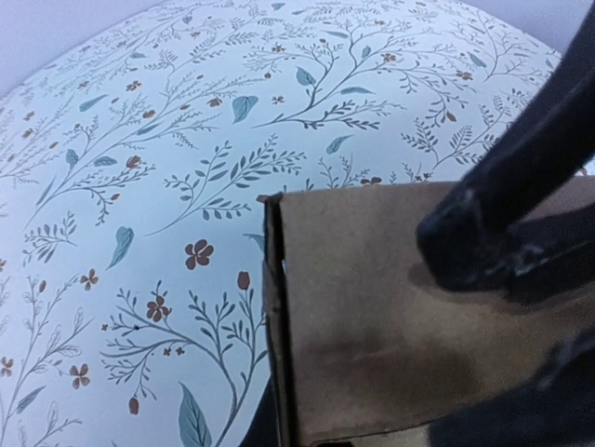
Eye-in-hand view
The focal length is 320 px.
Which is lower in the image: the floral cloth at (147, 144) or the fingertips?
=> the fingertips
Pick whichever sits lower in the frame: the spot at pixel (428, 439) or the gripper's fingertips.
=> the spot at pixel (428, 439)
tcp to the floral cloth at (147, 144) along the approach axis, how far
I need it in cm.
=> approx. 15 centimeters
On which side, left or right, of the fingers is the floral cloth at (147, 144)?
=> left
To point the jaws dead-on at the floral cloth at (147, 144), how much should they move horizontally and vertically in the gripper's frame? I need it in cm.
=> left: 11 centimeters, up: 5 centimeters
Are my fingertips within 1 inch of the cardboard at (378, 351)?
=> no
